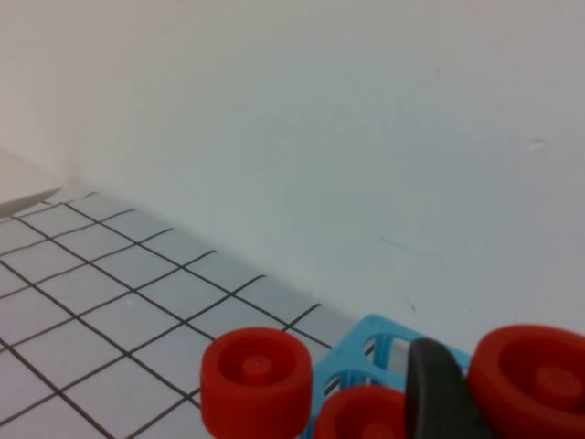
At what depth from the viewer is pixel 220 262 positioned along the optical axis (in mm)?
361

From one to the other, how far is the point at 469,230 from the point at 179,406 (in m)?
0.15

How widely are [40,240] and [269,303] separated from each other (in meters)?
0.17

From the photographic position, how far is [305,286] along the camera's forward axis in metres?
0.33

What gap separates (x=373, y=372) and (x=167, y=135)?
0.745 ft

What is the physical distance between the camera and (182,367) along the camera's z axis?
0.27 meters

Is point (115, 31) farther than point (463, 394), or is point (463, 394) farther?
point (115, 31)

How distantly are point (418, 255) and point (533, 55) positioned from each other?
0.10 m

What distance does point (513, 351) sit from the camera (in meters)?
0.10

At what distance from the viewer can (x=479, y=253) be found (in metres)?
0.26

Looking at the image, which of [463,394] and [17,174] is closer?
[463,394]

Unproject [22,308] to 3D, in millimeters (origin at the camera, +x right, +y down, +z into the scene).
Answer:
(-142, 44, 301)

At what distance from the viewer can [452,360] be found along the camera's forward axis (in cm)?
10.0

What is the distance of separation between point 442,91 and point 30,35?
35.1 cm

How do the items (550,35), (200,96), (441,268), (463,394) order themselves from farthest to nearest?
(200,96) → (441,268) → (550,35) → (463,394)

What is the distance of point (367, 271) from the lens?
298 mm

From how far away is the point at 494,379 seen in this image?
9.5 centimetres

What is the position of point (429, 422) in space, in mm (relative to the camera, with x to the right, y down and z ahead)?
(21, 28, 80)

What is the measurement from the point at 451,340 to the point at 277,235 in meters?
0.12

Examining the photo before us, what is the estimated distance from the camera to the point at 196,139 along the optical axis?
0.36m

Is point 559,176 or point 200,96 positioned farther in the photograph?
point 200,96

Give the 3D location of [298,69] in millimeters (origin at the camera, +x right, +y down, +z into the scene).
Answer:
(7, -81, 286)

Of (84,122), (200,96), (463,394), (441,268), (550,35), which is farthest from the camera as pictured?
(84,122)
